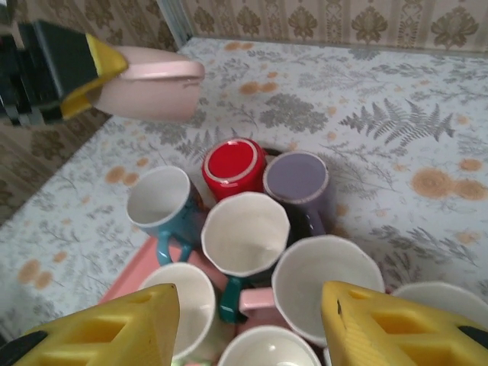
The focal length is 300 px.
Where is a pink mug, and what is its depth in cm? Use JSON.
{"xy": [158, 89], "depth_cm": 29.6}
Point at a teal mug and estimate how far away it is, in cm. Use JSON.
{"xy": [246, 228], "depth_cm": 30.7}
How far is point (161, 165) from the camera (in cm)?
52.8
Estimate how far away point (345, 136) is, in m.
0.46
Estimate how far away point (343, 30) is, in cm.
60.7
